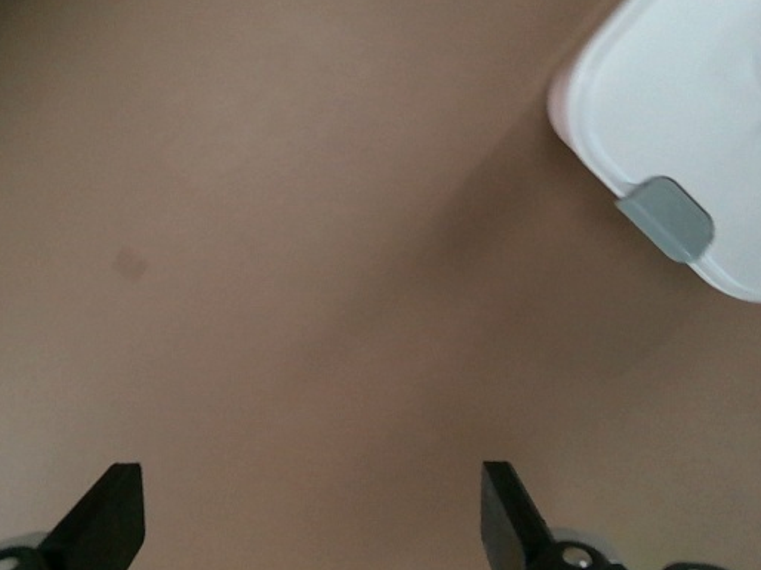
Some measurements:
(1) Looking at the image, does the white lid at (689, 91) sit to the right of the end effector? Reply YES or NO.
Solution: YES.
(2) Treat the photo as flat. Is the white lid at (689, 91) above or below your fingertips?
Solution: Above.
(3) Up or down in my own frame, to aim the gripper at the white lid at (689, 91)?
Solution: Up.
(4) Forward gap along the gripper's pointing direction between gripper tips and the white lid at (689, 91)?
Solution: Approx. 216mm.
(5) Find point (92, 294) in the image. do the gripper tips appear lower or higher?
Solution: Lower.
